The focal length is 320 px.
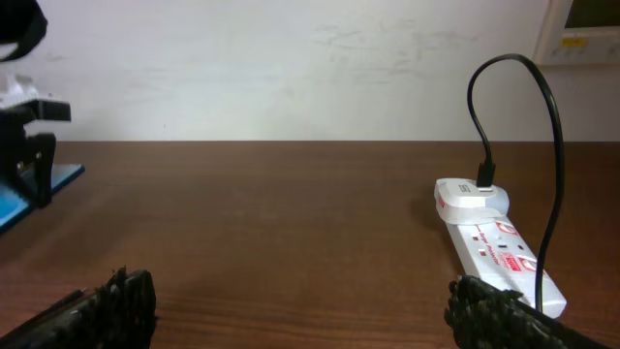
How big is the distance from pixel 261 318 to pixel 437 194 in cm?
23.8

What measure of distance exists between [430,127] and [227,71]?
1.318 feet

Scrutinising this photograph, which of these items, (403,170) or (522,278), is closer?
(522,278)

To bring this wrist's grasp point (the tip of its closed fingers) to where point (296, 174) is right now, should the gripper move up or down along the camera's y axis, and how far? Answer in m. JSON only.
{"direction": "up", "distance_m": 0.032}

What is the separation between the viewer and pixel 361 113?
0.604 meters

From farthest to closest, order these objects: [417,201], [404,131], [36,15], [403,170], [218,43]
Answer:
1. [404,131]
2. [218,43]
3. [403,170]
4. [417,201]
5. [36,15]

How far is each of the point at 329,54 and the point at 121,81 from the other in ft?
1.350

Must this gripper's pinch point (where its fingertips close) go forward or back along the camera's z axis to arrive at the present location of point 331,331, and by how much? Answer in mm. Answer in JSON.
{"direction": "forward", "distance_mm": 174}

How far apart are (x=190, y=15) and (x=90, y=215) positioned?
367mm

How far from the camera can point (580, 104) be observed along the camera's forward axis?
0.555 meters

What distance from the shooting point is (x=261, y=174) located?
0.522 metres

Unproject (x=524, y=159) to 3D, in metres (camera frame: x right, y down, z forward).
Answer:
(0.371, -0.024, 0.532)

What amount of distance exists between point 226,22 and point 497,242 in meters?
0.527

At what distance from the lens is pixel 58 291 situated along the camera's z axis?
32.0 centimetres

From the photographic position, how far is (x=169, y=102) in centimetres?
62.6

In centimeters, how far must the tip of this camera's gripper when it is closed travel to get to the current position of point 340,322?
20.8

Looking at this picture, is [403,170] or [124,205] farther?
[403,170]

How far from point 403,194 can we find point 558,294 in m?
0.214

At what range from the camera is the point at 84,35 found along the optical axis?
1.901ft

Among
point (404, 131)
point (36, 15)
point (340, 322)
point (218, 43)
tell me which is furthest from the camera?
point (404, 131)

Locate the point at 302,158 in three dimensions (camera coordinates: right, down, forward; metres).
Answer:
(-0.008, -0.027, 0.568)

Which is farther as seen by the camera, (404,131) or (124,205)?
(404,131)

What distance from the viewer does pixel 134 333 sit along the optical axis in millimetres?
84

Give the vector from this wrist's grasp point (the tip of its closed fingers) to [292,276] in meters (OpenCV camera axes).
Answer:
(-0.015, 0.072, 0.230)

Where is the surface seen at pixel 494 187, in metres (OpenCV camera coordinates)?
(0.207, 0.016, 0.344)

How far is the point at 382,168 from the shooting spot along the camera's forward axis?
1.715 ft

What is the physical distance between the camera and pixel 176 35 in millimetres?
565
